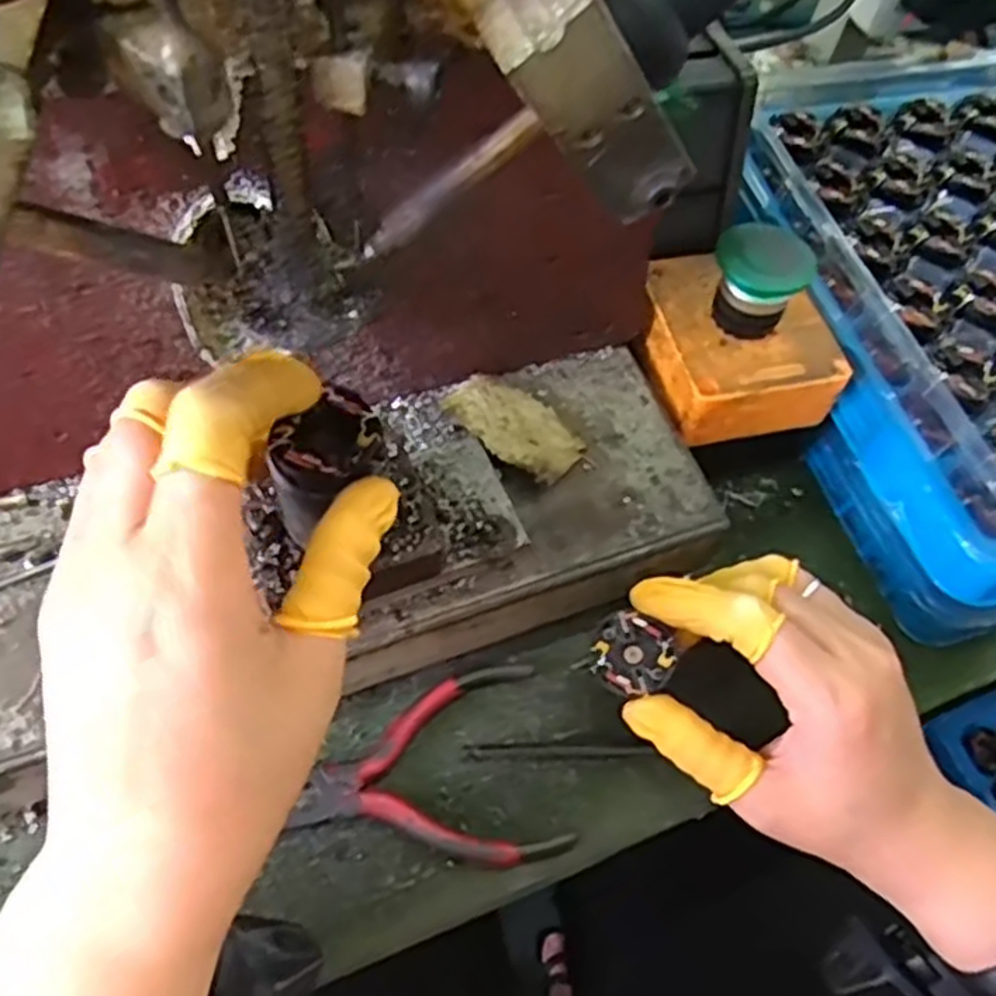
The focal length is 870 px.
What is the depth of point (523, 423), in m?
0.333
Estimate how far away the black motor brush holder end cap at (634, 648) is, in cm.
31.7
